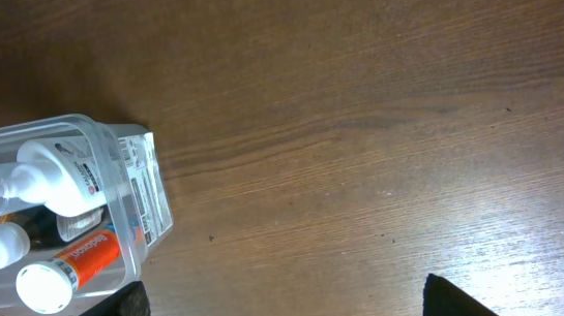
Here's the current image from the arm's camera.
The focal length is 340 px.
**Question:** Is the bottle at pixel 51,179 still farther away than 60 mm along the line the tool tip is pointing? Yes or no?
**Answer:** yes

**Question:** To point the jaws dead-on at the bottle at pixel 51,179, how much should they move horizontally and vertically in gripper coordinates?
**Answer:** left: 149 mm; down: 23 mm

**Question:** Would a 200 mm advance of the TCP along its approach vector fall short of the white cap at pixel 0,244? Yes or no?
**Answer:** no

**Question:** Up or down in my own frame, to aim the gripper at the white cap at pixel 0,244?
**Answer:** down

